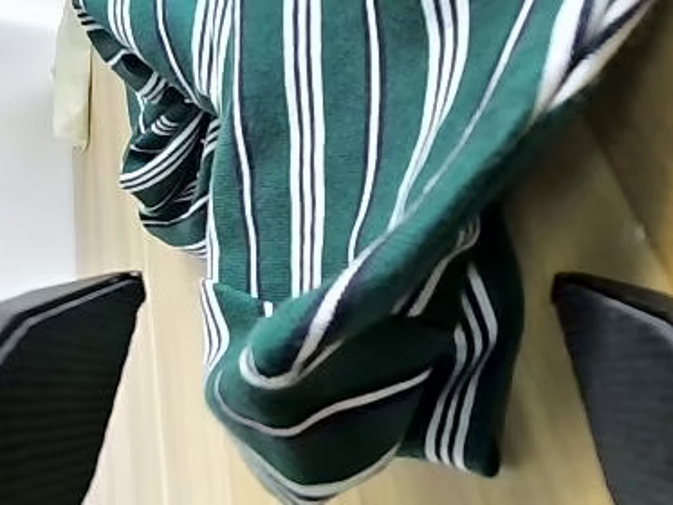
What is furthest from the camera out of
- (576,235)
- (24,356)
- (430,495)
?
(430,495)

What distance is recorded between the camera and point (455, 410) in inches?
4.08

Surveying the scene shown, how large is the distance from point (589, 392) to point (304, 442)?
47mm

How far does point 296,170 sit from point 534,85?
2.49 inches

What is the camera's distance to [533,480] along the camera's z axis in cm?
10.1

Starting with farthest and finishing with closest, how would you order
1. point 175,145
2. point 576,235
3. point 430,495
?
point 175,145 → point 430,495 → point 576,235

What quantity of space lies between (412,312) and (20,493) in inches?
2.33

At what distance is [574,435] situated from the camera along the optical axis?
0.093 meters

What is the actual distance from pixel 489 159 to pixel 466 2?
30 millimetres

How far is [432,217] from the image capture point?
0.075 m

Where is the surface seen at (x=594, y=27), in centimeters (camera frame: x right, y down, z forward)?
(3.3, -2.9, 6.8)

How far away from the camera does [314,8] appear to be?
0.372 feet

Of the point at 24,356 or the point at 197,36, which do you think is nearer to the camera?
the point at 24,356

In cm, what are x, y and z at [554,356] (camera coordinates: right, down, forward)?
(3.8, 1.8, 9.6)

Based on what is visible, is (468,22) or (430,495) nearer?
(468,22)

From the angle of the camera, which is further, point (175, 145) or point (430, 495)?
point (175, 145)

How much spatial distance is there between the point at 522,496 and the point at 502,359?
26mm

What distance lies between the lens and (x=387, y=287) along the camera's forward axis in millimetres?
77

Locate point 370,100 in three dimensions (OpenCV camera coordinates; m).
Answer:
(0.007, -0.030, 0.106)

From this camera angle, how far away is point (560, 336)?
95mm

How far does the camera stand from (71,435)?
0.077 meters

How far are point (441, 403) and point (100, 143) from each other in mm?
504

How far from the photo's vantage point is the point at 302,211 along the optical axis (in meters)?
0.123
